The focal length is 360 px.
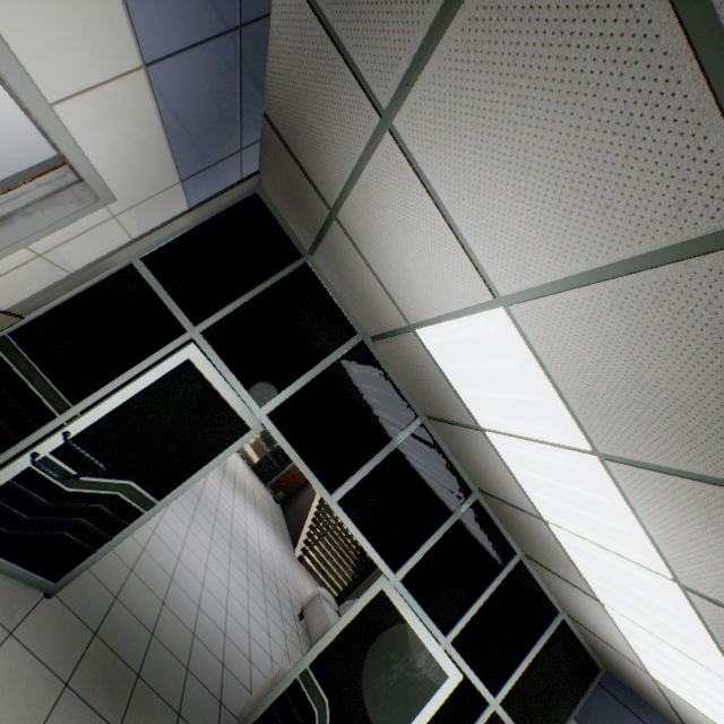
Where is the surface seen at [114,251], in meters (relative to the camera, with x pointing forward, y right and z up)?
(2.79, -1.90, 0.85)

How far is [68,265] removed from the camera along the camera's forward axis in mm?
2572

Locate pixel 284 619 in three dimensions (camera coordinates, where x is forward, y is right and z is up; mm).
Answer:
(6668, -1427, -4741)

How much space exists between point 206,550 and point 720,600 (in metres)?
6.12

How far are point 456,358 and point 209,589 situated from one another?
488cm

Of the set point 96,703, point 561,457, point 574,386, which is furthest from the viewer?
point 96,703

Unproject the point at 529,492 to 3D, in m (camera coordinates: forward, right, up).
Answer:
(2.94, 1.36, -1.06)

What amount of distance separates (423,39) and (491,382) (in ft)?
5.82

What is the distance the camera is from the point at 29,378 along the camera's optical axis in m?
2.77

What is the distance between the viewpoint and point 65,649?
8.41ft

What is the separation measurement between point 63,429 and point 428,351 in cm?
263

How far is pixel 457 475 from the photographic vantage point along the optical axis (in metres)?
3.92

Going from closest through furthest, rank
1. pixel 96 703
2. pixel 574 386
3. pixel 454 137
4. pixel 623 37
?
pixel 623 37 → pixel 454 137 → pixel 574 386 → pixel 96 703

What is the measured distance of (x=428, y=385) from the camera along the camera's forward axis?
319 centimetres

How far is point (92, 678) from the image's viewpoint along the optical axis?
2.59m

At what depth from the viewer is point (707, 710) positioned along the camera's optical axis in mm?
2900

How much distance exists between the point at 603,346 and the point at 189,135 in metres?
2.52

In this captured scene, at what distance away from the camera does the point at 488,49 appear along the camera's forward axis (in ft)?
3.69

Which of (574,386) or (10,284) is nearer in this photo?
(574,386)

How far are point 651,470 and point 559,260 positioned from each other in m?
1.14

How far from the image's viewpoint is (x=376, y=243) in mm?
2379

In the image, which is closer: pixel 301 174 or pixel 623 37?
pixel 623 37

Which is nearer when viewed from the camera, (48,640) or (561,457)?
(561,457)
